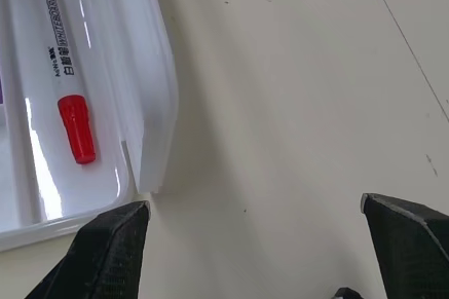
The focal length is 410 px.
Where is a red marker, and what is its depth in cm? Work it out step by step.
Position in the image: (67, 82)
Opposite edges: (47, 59), (72, 52)
Span in pixels = √((72 - 47)² + (59 - 52)²) = 26 px
True span ≈ 1.2 cm
Depth = focal length · true span / span in pixels = 410 · 1.2 / 26 = 18.9 cm
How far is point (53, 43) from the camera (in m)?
0.201
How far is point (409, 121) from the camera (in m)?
0.228
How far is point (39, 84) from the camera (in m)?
0.204
